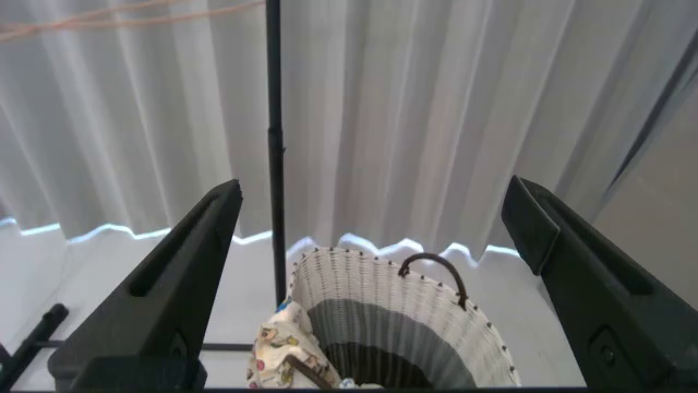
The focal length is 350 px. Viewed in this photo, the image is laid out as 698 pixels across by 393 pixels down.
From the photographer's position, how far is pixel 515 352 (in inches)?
44.60

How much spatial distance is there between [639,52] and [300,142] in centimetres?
104.4

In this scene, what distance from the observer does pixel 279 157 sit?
2.034 ft

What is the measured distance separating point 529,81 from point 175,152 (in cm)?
117.3

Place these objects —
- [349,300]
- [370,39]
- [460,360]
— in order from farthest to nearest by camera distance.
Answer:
[370,39]
[349,300]
[460,360]

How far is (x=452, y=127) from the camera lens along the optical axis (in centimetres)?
115.9

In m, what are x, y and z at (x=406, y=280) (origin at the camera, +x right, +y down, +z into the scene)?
(0.133, 0.177, 0.752)

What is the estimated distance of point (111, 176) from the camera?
1287 mm

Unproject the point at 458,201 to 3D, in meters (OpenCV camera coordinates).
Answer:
(0.427, 0.019, 1.317)

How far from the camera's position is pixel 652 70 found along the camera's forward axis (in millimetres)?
1031

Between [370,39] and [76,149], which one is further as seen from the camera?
[76,149]

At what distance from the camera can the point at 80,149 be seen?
4.060 ft

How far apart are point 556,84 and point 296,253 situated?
3.503 feet

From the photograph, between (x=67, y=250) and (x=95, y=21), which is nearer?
(x=95, y=21)

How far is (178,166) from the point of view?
125.8 cm

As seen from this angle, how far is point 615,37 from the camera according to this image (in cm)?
99.3

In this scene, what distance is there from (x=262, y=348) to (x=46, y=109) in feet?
3.78

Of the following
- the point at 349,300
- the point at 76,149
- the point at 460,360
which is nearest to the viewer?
the point at 460,360

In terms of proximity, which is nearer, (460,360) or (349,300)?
(460,360)

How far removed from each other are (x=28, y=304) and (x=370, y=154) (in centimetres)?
121.4

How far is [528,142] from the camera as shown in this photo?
1180 millimetres

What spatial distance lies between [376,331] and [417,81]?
0.73 metres

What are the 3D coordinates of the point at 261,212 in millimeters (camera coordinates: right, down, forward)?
(-321, 63, 1390)
